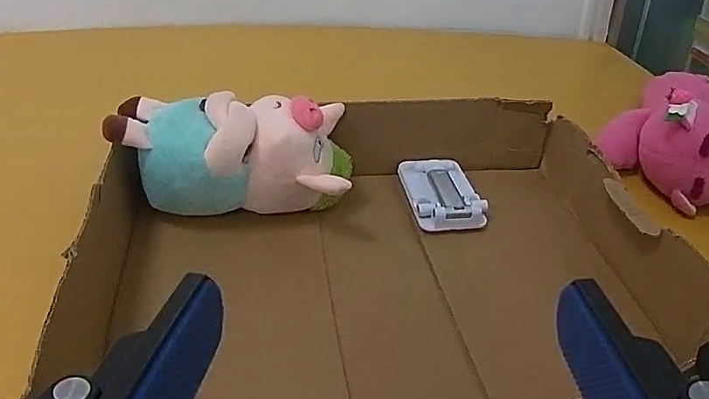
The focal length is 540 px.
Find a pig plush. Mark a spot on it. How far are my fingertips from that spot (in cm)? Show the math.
Where the fingertips would meet: at (386, 276), depth ≈ 13.1 cm
Pig plush: at (217, 154), depth ≈ 39.9 cm
Forward = object depth - fingertip depth = 39.9 - 13.1 = 26.8 cm
Right of the fingertips ≈ -13.0 cm
Down from the fingertips ≈ -2.0 cm
Distance = √(forward² + right² + down²) = √(26.8² + (-13.0)² + (-2.0)²) = 29.9 cm
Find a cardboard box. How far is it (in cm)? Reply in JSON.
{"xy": [386, 360], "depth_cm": 34.5}
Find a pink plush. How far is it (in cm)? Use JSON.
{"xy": [683, 142], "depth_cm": 52.1}
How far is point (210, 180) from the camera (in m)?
0.405
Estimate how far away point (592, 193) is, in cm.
48.6
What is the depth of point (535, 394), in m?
0.325
